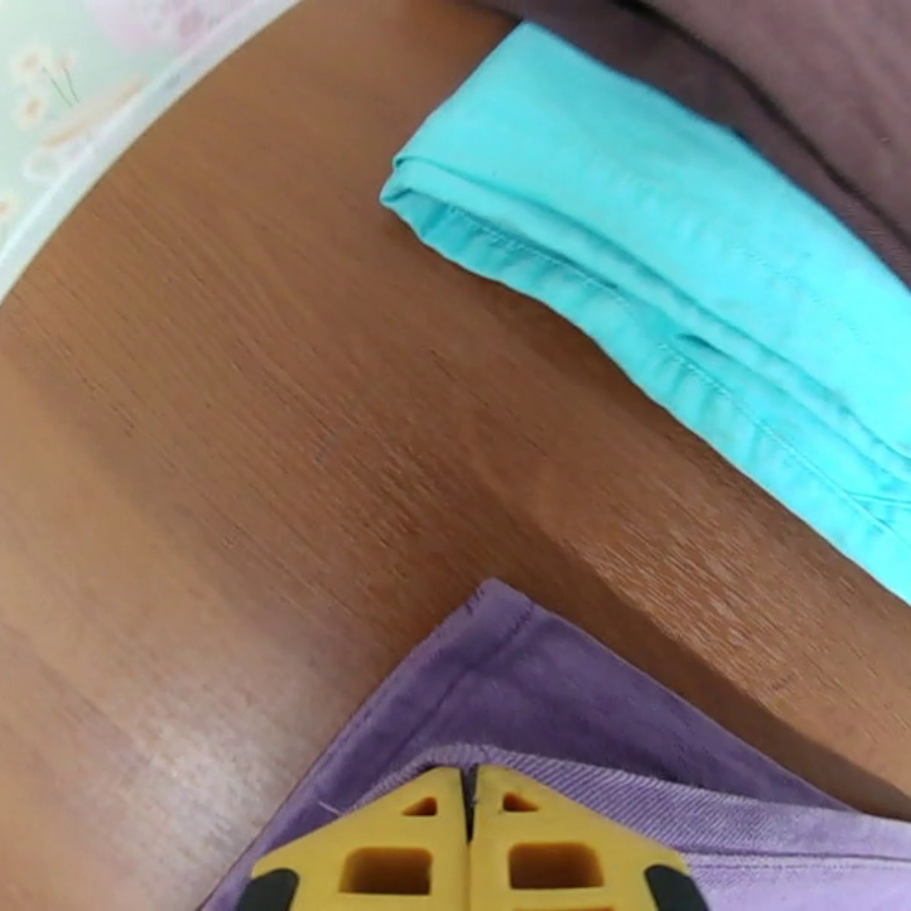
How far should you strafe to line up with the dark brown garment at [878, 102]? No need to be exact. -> 127 mm to the right
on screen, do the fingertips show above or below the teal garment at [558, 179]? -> below
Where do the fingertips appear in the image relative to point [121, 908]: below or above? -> above
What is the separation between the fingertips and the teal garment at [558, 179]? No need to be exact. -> about 139 mm
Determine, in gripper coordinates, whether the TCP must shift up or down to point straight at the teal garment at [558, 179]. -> up
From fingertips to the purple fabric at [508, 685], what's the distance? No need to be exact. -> about 70 mm
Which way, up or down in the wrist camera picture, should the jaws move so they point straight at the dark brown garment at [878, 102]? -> up
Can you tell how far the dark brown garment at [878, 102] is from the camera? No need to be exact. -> about 142 mm
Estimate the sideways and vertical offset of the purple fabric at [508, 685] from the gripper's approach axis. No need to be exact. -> 5 mm to the right, 39 mm down
